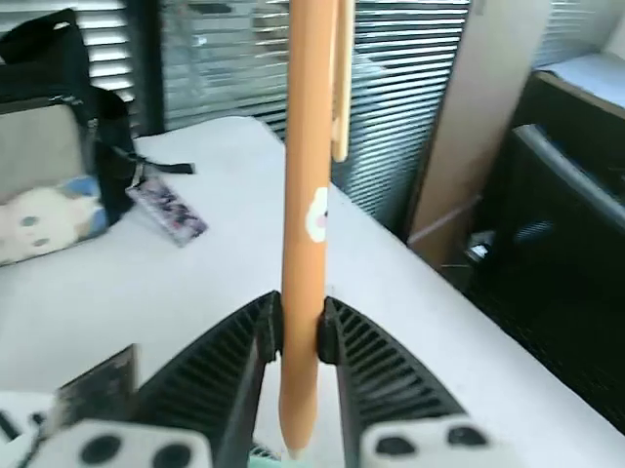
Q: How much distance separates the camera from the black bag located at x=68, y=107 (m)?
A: The camera is separated from the black bag located at x=68, y=107 by 0.416 meters.
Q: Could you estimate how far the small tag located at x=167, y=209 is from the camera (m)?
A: Relative to the camera, the small tag located at x=167, y=209 sits at a depth of 0.557 meters.
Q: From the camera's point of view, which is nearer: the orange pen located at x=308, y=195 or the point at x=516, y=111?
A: In this photo, of the orange pen located at x=308, y=195 and the point at x=516, y=111, the one closer to the camera is the orange pen located at x=308, y=195.
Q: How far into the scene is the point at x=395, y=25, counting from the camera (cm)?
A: The z-distance from the camera to the point at x=395, y=25 is 94.7 centimeters.
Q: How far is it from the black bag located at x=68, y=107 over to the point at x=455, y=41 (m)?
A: Between the black bag located at x=68, y=107 and the point at x=455, y=41, the distance is 0.941 meters.
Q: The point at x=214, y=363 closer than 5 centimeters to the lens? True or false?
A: False
